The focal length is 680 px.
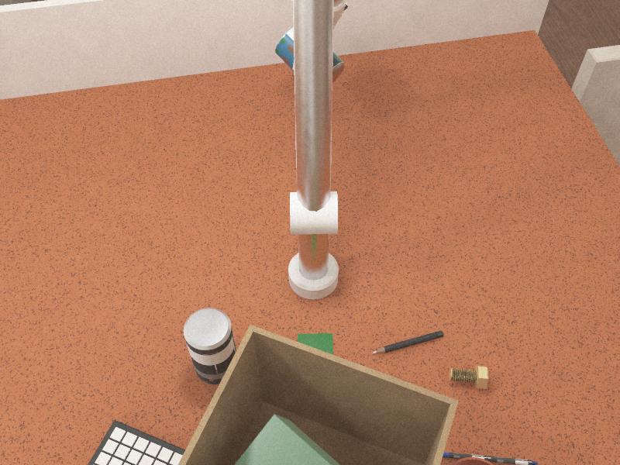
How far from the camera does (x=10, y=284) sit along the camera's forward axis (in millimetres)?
1116

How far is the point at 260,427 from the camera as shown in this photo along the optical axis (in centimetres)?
97.0

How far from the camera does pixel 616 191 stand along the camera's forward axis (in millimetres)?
1233

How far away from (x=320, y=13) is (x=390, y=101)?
0.615 metres

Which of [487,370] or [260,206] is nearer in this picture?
[487,370]

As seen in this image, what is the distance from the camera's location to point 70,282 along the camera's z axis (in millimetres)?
1118

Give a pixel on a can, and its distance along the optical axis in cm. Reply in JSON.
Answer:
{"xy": [210, 343], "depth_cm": 91.7}

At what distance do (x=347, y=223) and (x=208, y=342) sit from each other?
378mm

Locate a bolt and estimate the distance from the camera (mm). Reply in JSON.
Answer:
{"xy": [471, 376], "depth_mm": 995}

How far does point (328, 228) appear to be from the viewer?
3.136ft

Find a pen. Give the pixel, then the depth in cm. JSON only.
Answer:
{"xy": [490, 459], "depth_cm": 93.8}

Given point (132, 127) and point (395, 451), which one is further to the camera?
point (132, 127)

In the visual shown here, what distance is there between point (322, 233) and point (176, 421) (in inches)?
13.58

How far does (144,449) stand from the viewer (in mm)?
937

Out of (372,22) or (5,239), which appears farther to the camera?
(372,22)

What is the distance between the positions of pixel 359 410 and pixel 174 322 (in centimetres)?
35.2

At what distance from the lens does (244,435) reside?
944 mm

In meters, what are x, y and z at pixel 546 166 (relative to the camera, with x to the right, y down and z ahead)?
(0.444, -0.124, 1.268)

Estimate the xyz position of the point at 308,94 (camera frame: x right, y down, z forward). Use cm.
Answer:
(-0.2, -17.1, 83.8)

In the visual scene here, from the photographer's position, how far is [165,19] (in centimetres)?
130.5
